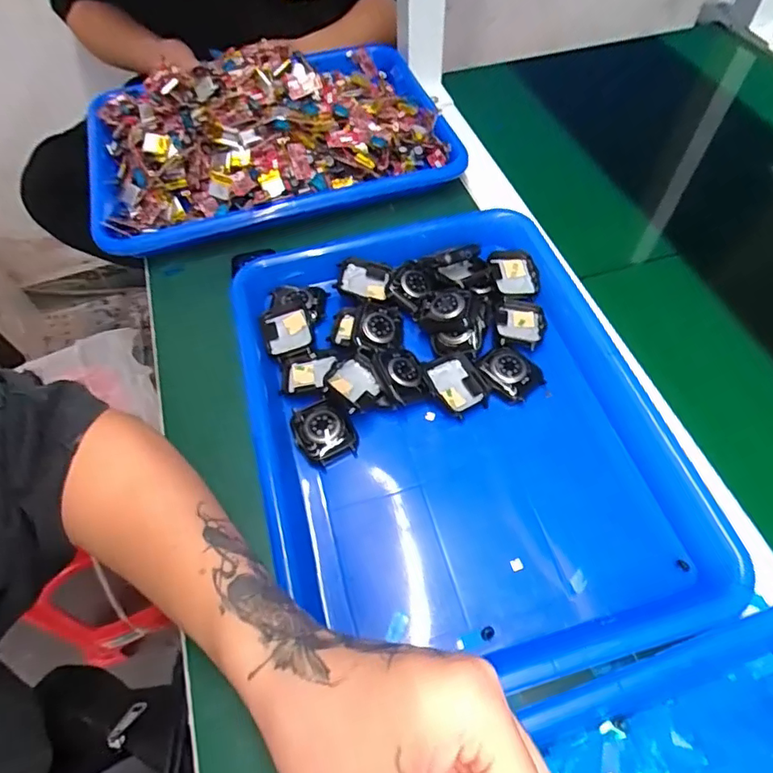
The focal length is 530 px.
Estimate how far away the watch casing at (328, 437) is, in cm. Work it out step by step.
Opposite edges: (310, 405), (336, 459)
Real size ≈ 4.0 cm
Size in pixels = sqrt((336 - 310)^2 + (459 - 405)^2) = 60 px
Distance = focal length * real size / size in pixels = 530 * 4.0 / 60 = 35.3 cm
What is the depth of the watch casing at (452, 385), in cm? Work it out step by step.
Opposite edges: (441, 358), (469, 410)
Real size ≈ 4.2 cm
Size in pixels = sqrt((469 - 441)^2 + (410 - 358)^2) = 59 px
Distance = focal length * real size / size in pixels = 530 * 4.2 / 59 = 37.7 cm
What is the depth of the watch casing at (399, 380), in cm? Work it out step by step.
Opposite edges: (389, 349), (410, 403)
Real size ≈ 4.1 cm
Size in pixels = sqrt((410 - 389)^2 + (403 - 349)^2) = 58 px
Distance = focal length * real size / size in pixels = 530 * 4.1 / 58 = 37.5 cm
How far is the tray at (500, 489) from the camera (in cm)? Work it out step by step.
Opposite edges: (407, 224), (549, 681)
Real size ≈ 32.6 cm
Size in pixels = sqrt((549 - 407)^2 + (681 - 224)^2) = 479 px
Distance = focal length * real size / size in pixels = 530 * 32.6 / 479 = 36.1 cm
